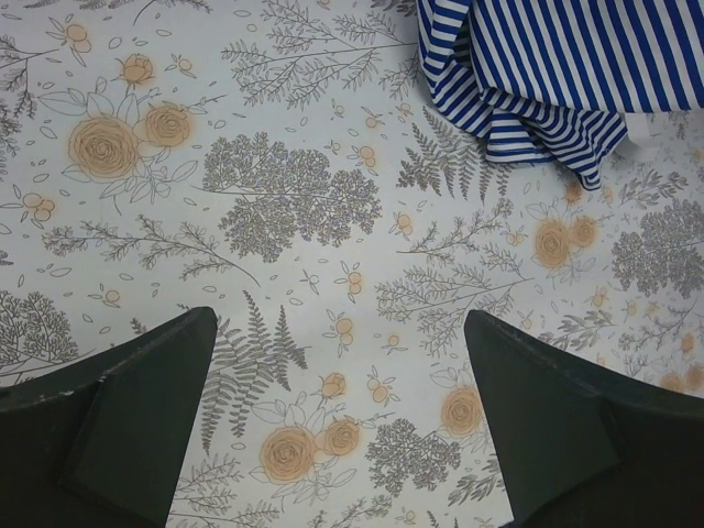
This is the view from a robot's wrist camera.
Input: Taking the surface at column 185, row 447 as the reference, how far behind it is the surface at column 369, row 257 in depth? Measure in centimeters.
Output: approx. 20.3 cm
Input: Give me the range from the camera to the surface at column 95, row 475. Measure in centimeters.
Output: approx. 8.0 cm
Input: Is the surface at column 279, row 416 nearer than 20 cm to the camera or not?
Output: no
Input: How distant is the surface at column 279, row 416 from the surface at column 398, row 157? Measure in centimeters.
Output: approx. 21.3 cm
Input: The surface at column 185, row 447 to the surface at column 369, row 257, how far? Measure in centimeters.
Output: approx. 22.2 cm
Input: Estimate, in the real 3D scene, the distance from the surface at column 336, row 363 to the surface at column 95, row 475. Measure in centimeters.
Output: approx. 24.3 cm
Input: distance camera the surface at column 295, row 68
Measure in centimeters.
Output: approx. 31.1 cm
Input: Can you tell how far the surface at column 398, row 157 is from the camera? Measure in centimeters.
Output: approx. 33.9 cm
